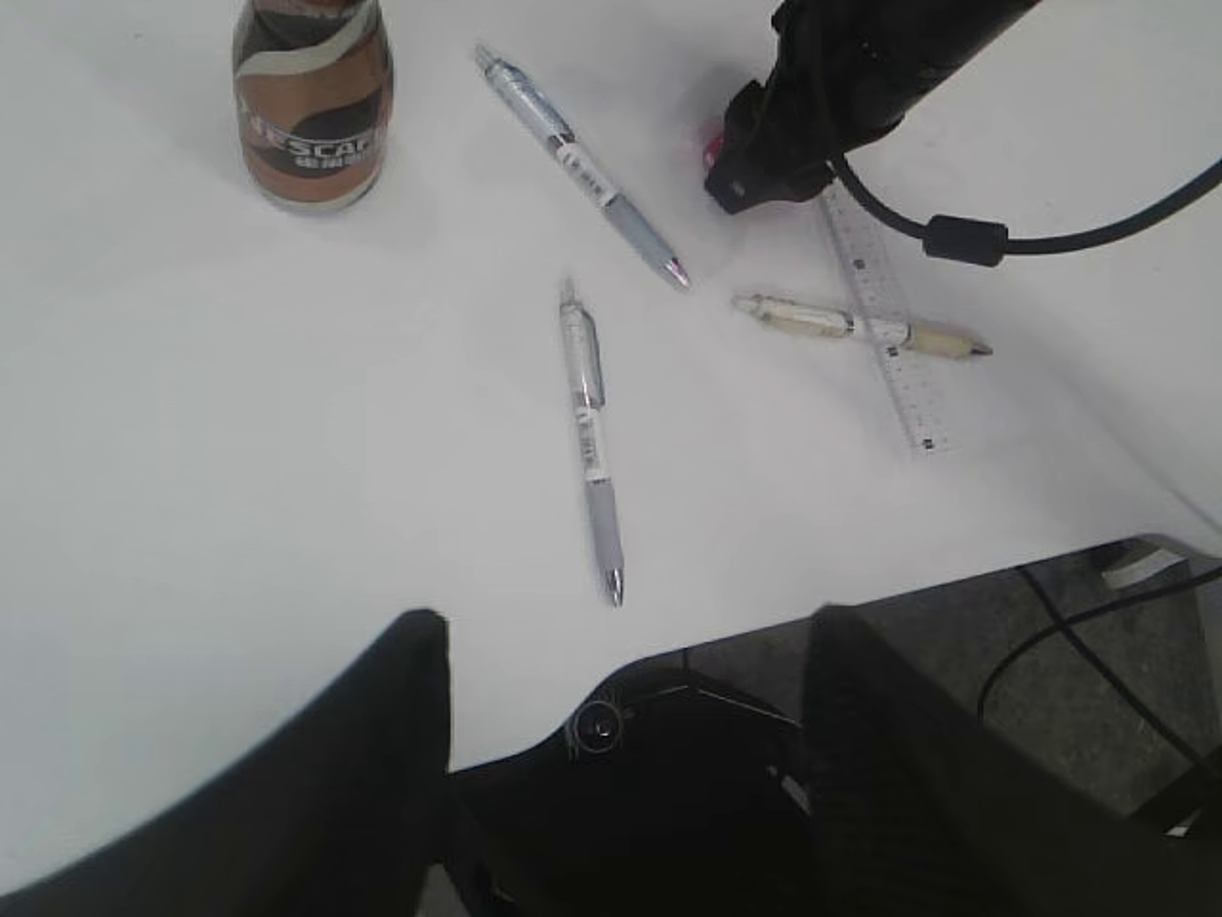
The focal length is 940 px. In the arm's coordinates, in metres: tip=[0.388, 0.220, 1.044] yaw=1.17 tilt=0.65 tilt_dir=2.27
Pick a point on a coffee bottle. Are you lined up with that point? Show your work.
Coffee bottle: pixel (312, 58)
Going straight down, the gripper lands at: (397, 635)
Error right in the picture: about -0.047 m
Error up in the picture: about 0.185 m
Picture right, in the arm's axes = (cos(yaw), sin(yaw)) = (cos(1.17), sin(1.17)) = (0.390, 0.921)
Picture up, in the arm's axes = (-sin(yaw), cos(yaw)) = (-0.921, 0.390)
Move = error right * picture right + error up * picture up = -0.047 * (0.390, 0.921) + 0.185 * (-0.921, 0.390) = (-0.189, 0.029) m
Goal = tip + move = (0.388, 0.220) + (-0.189, 0.029) = (0.199, 0.249) m
Distance to move = sqrt((-0.189)^2 + 0.029^2) = 0.191 m
Lined up (within 0.02 m)? 0.191 >= 0.02, so no
